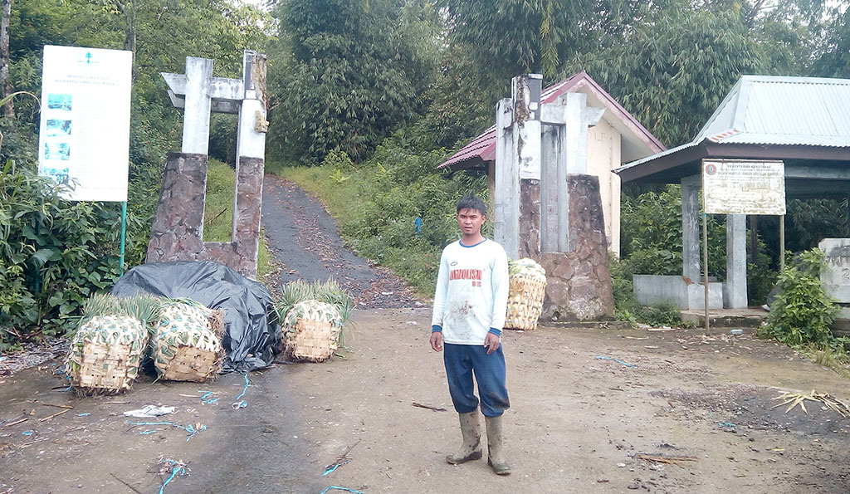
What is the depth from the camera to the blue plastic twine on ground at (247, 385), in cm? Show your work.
Edges: (247, 373), (235, 409)
Physical span across the view: about 29.5 cm
Apparent span = sqrt((247 - 235)^2 + (409 - 373)^2) = 38 px
Focal length: about 680 px
Depth = focal length * physical span / apparent span = 680 * 29.5 / 38 = 527.9 cm
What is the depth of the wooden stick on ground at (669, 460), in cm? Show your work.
Edges: (633, 456), (697, 460)
Physical span across the view: about 39.6 cm
Apparent span = sqrt((697 - 633)^2 + (460 - 456)^2) = 64 px
Depth = focal length * physical span / apparent span = 680 * 39.6 / 64 = 420.8 cm
